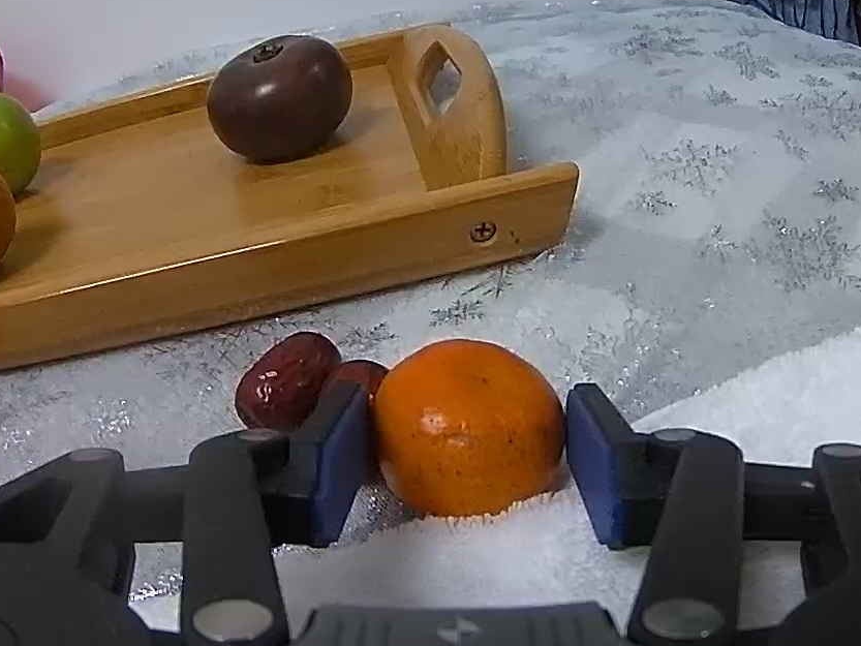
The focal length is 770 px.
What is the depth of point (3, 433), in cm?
20.5
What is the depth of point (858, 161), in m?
0.28
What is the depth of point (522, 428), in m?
0.12
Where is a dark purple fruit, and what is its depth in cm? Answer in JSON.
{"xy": [277, 97], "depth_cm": 31.8}
